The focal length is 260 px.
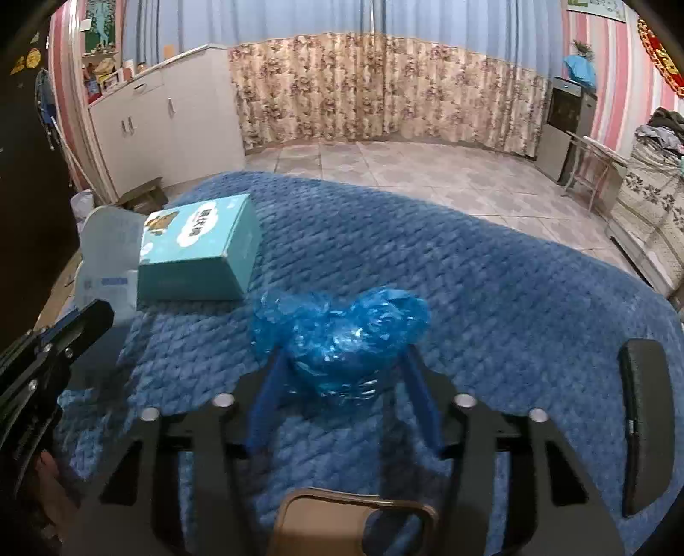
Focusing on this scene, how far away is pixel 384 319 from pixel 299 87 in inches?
83.54

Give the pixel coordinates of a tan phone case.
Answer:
[355,522]

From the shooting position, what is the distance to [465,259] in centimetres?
18.5

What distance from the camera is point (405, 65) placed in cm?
151.0

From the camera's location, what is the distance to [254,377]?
0.085 metres

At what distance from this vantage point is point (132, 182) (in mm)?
1265

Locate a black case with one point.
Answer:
(646, 424)

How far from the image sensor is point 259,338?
131 millimetres

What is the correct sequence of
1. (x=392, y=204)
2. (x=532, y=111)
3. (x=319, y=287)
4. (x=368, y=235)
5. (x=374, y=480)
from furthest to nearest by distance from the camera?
(x=532, y=111)
(x=392, y=204)
(x=368, y=235)
(x=319, y=287)
(x=374, y=480)

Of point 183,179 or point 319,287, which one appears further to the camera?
point 183,179

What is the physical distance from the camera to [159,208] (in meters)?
1.326

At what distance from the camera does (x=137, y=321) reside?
158 millimetres

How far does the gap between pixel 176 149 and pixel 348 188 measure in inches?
63.65

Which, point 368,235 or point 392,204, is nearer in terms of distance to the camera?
point 368,235

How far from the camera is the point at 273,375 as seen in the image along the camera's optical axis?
89mm

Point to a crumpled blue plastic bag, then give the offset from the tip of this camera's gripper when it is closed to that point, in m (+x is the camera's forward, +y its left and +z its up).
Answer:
[342, 329], offset (-0.015, 0.002, 0.015)

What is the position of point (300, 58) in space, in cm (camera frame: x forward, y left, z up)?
(140.7, 31.6, 163.6)

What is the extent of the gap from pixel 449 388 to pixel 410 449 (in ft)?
0.168

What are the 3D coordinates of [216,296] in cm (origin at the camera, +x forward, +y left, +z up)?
(16.6, 8.7, -1.1)

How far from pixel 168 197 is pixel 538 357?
1.979 meters
